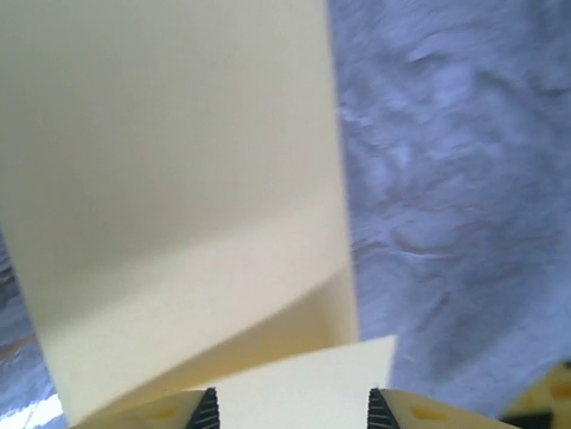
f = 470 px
**Question:** What's the 3D distance point column 425, row 224 to the folded paper near column 173, row 168?
Options: 4.2 inches | 0.6 inches | 1.1 inches | 2.1 inches
**Answer:** 4.2 inches

**Question:** What's the 3D distance point column 321, row 337 to point column 475, row 285?
Options: 1.9 inches | 3.7 inches | 1.0 inches
**Answer:** 3.7 inches

**Question:** What's the 3D distance point column 385, row 370 to point column 39, row 65?
Options: 6.2 inches | 3.6 inches | 18.0 inches | 10.5 inches
**Answer:** 6.2 inches

**Question:** What's the 3D distance point column 331, row 106 to point column 412, row 110?
Options: 1.5 inches | 0.8 inches | 3.0 inches
**Answer:** 1.5 inches

